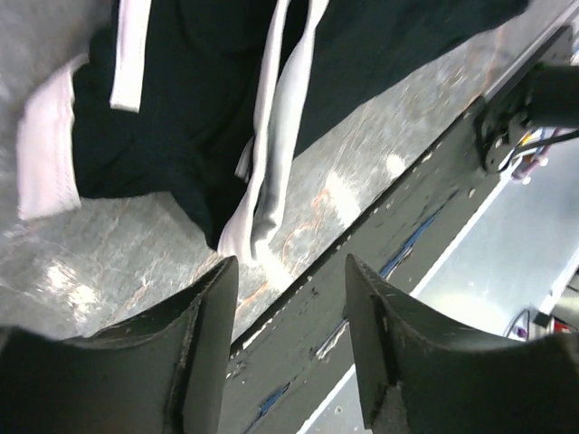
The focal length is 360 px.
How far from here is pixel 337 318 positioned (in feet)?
0.936

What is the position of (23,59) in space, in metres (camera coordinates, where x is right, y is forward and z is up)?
(-0.099, 0.128, 0.058)

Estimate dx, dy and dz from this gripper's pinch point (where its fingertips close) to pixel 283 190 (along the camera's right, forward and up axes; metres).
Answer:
(-0.004, 0.028, 0.033)

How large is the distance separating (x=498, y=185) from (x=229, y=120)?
14.00 inches

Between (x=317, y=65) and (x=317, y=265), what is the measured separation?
0.444 feet

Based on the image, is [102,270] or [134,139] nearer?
[134,139]

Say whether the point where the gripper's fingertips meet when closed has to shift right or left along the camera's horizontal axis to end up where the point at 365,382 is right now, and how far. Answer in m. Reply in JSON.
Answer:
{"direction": "right", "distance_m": 0.022}

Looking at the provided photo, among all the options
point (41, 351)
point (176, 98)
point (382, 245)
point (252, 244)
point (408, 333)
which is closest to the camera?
point (41, 351)

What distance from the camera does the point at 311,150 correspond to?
0.225 metres

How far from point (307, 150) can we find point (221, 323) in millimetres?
139

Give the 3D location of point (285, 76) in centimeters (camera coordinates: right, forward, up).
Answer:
(-0.4, 14.7, 5.9)

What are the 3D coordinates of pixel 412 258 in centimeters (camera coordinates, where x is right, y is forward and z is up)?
(11.0, 33.0, -3.7)

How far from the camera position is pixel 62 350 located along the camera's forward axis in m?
0.040

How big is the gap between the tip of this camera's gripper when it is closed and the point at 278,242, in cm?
8.0

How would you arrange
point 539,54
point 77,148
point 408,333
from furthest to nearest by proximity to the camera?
point 539,54, point 77,148, point 408,333

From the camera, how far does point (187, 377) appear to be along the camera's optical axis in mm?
76

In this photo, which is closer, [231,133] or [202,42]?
[202,42]

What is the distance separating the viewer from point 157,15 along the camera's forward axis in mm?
133

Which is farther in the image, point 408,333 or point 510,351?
point 408,333

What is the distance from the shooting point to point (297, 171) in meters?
0.222

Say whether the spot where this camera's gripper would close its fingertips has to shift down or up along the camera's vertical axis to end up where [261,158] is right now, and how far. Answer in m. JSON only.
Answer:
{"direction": "up", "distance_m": 0.045}

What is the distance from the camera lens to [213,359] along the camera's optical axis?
10.0 centimetres

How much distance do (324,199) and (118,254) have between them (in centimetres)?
13.2

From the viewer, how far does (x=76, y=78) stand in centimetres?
12.7

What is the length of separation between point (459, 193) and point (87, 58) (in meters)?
0.324

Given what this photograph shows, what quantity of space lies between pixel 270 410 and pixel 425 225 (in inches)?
8.13

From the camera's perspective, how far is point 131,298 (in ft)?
0.586
